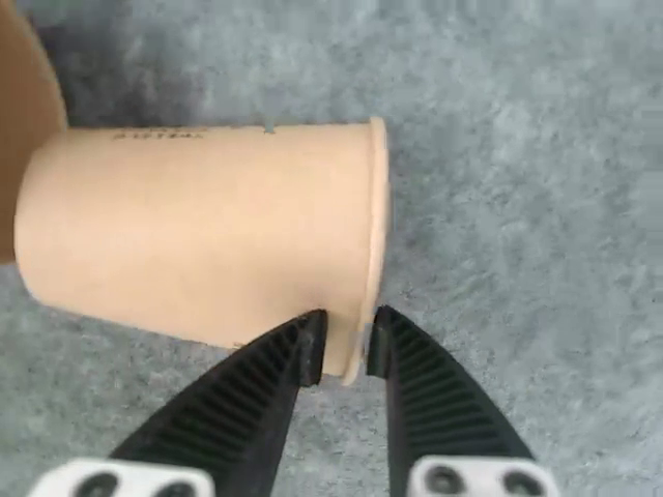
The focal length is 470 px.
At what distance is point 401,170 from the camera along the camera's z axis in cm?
14.4

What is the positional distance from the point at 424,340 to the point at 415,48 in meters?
0.079

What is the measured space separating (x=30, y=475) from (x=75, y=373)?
69 mm

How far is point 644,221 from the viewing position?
0.496 feet

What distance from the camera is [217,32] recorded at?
0.418 feet

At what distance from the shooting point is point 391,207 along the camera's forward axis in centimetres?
14.9

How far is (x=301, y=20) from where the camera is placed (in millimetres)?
126

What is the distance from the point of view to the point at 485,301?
0.164m

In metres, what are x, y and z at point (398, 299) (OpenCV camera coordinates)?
(0.020, 0.018, 0.164)

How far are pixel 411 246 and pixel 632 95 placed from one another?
3.05 inches

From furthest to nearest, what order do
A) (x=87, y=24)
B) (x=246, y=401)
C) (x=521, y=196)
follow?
(x=521, y=196) > (x=87, y=24) > (x=246, y=401)

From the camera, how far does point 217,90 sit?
134 millimetres

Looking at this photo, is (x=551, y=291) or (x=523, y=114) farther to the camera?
(x=551, y=291)

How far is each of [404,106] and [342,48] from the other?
0.024 m

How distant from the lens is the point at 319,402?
184 mm

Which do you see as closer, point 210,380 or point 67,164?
point 210,380

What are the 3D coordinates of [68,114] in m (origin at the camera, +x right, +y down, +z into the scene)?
(-0.079, -0.039, 0.136)

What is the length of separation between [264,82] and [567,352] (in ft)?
0.466

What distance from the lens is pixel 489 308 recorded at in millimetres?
165

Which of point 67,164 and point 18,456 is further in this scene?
point 18,456

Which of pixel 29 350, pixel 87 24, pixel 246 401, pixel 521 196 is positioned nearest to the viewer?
pixel 246 401

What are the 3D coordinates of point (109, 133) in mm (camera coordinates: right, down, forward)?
(-69, -35, 140)
